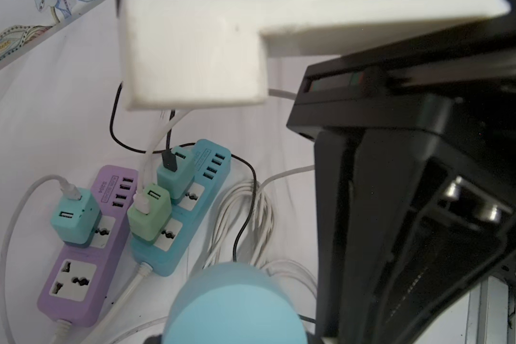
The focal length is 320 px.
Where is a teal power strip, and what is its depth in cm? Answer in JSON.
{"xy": [165, 251], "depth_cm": 32.8}
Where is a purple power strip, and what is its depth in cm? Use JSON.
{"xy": [73, 295], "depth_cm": 29.8}
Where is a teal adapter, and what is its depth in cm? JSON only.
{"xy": [76, 217], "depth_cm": 29.4}
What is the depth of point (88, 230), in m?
0.315
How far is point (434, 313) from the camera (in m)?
0.108
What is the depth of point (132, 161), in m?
0.422
